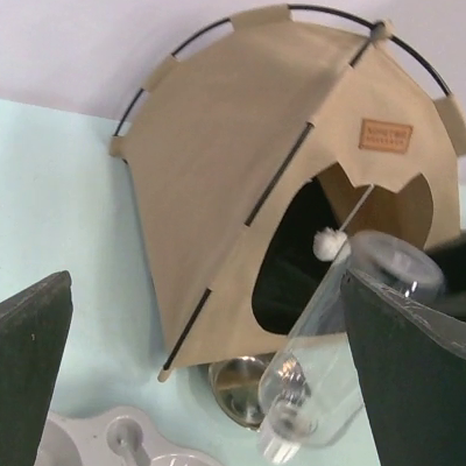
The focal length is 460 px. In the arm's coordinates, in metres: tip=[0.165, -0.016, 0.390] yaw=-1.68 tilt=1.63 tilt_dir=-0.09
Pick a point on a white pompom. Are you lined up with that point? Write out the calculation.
White pompom: pixel (329, 241)
Spot straight below the gripper: below the image
Gap right in the image ~ 0.217 m
Gap up in the image ~ 0.270 m
Image right, in the arm's axes = (cos(yaw), sin(yaw)) = (cos(-1.68), sin(-1.68)) = (-0.109, -0.994)
Image up, in the arm's axes = (-sin(yaw), cos(yaw)) = (0.994, -0.109)
Move = gap right * image right + gap up * image up = 0.217 * (-0.109, -0.994) + 0.270 * (0.994, -0.109) = (0.245, -0.245) m
Target = tip + move = (0.165, -0.016) + (0.245, -0.245) = (0.410, -0.261) m
Length of the move = sqrt(0.245**2 + (-0.245)**2) = 0.346 m
Lined up (within 0.02 m)? 0.346 >= 0.02, so no
